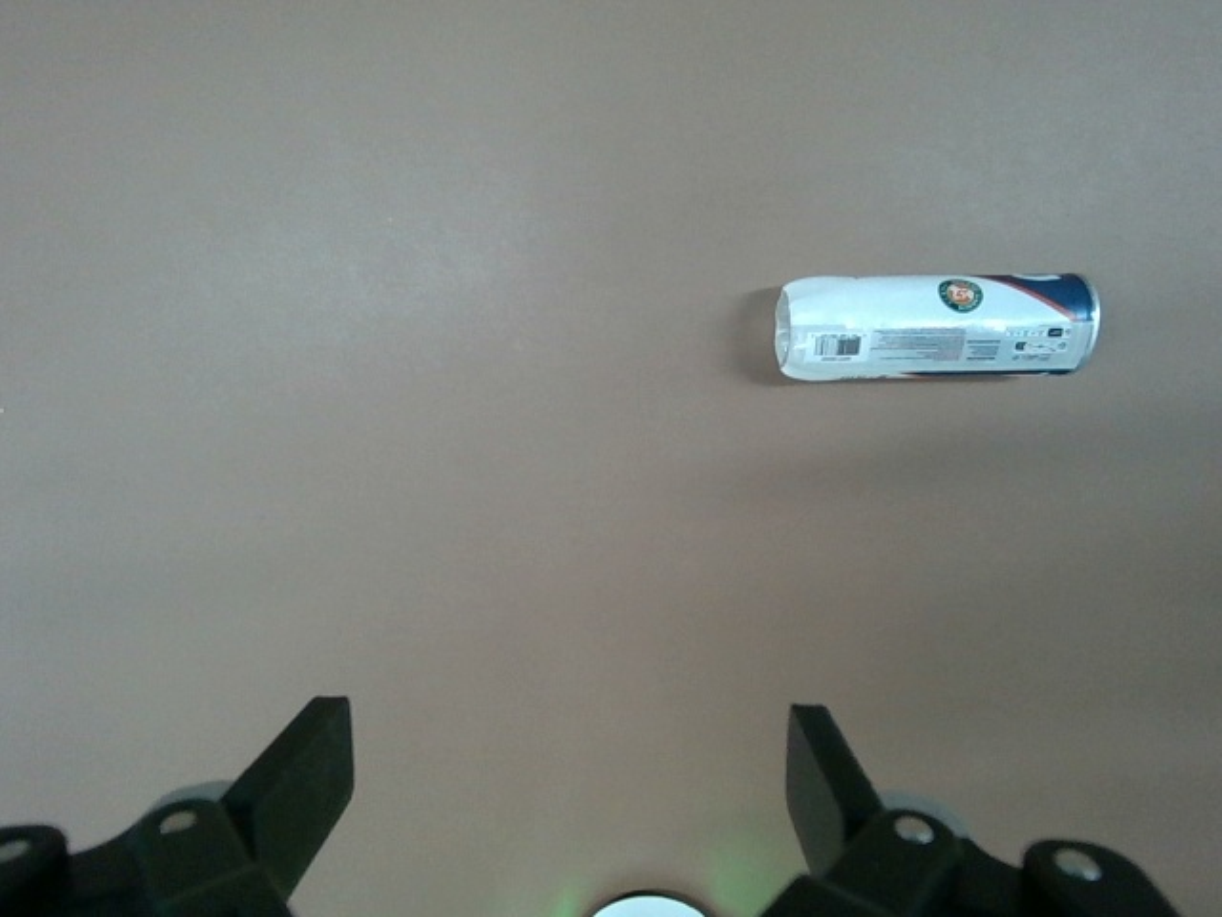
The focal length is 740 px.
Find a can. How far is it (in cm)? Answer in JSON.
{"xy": [965, 323], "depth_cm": 50.8}
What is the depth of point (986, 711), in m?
0.653
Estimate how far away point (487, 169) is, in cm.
56.3
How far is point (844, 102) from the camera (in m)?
0.547
